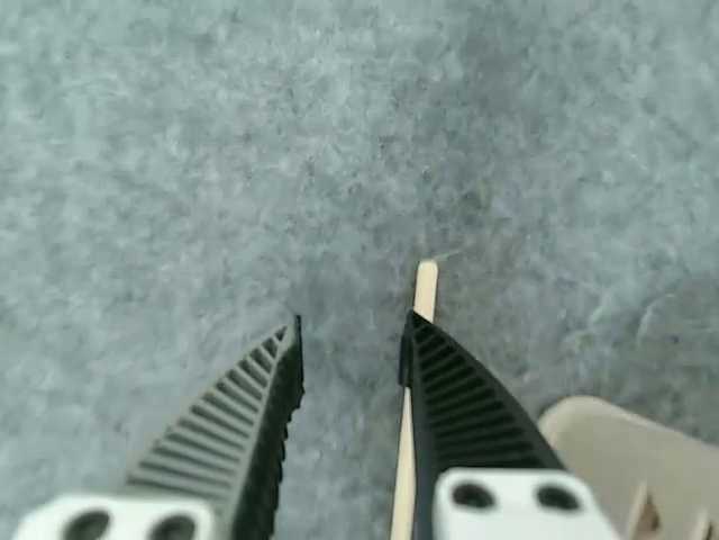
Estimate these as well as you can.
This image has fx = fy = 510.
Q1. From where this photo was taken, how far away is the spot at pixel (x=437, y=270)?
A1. The spot at pixel (x=437, y=270) sits about 16 centimeters away.

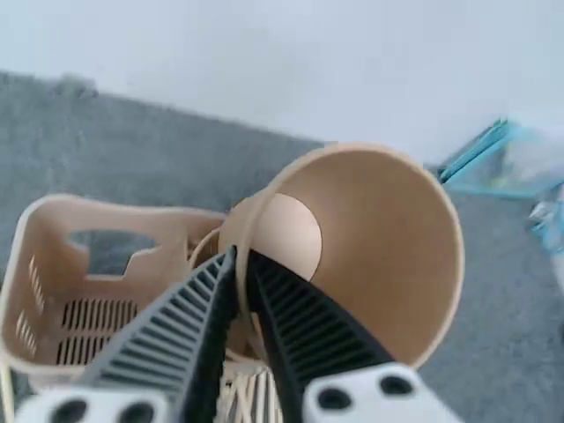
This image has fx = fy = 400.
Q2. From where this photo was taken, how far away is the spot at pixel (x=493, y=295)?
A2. The spot at pixel (x=493, y=295) sits about 59 centimeters away.

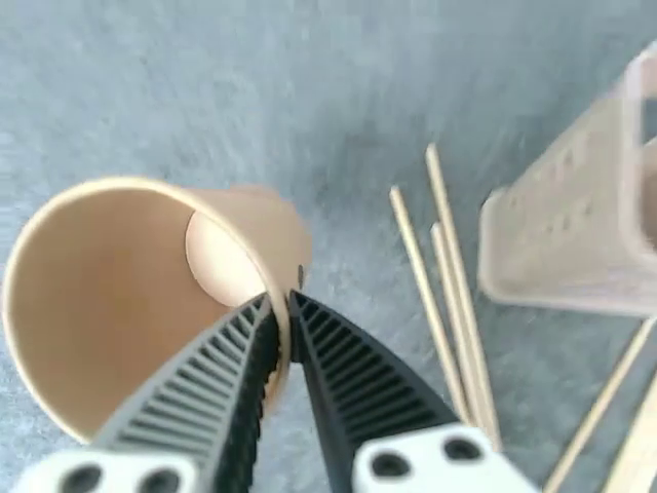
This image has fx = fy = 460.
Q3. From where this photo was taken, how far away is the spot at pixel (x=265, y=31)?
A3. The spot at pixel (x=265, y=31) sits about 35 centimeters away.

